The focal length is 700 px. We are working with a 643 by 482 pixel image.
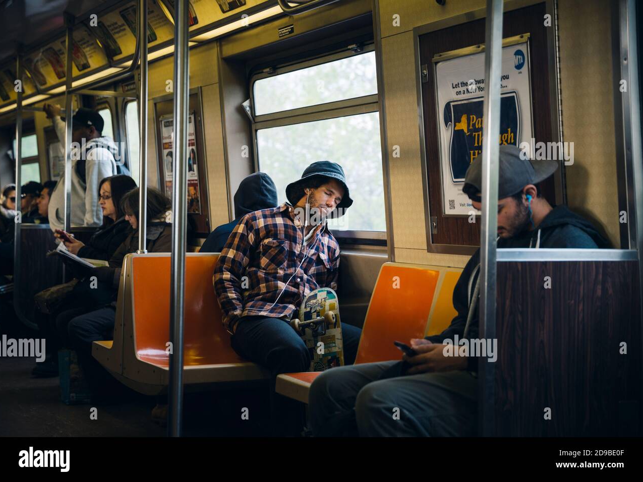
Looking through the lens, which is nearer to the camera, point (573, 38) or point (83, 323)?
point (573, 38)

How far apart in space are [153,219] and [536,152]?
2.82 meters

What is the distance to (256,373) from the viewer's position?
3346 millimetres

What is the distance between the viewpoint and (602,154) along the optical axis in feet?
8.78

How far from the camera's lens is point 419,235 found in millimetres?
3660

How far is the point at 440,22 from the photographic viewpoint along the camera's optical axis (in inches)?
133

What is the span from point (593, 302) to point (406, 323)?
106 cm

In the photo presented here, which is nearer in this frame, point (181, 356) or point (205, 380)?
point (181, 356)

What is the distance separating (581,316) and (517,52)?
4.07ft

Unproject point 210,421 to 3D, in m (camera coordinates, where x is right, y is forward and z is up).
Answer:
(-0.64, 4.05, -1.04)

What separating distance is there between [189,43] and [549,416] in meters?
4.56

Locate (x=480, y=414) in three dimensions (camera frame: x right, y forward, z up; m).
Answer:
(0.50, 2.21, -0.54)

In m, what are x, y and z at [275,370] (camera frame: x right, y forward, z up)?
(-0.21, 3.24, -0.60)

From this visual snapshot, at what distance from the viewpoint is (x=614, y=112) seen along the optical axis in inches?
103

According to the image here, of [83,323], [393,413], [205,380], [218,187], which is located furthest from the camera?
[218,187]

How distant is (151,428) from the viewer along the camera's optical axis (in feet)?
13.0

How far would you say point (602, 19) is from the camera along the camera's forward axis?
2.64m

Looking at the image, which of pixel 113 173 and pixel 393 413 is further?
pixel 113 173

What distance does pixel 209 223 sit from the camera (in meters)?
5.81

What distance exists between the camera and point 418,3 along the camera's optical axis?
350 centimetres

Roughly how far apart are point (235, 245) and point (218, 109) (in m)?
2.10

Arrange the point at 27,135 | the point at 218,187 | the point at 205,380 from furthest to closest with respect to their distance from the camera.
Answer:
1. the point at 27,135
2. the point at 218,187
3. the point at 205,380

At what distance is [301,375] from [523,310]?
3.93ft
